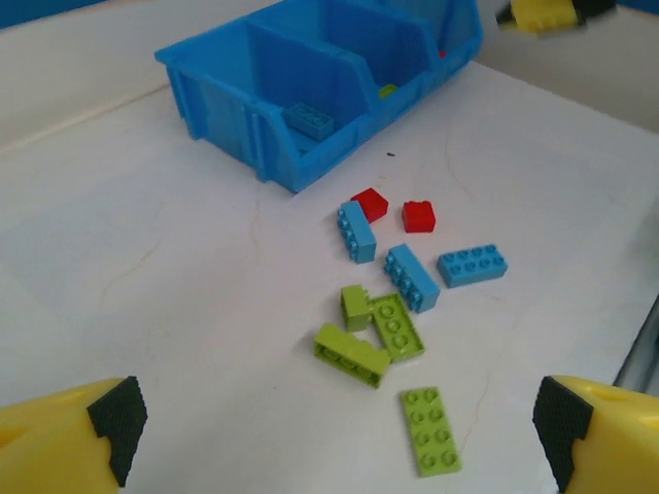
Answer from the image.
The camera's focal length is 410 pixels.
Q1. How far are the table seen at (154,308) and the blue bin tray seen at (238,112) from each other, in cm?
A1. 22.9 cm

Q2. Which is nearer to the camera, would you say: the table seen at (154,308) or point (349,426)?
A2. point (349,426)

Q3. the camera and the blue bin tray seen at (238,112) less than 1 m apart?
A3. yes

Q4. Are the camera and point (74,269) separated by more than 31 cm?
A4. yes

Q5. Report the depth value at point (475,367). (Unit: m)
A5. 0.359 m

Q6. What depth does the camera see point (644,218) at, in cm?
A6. 48.2 cm

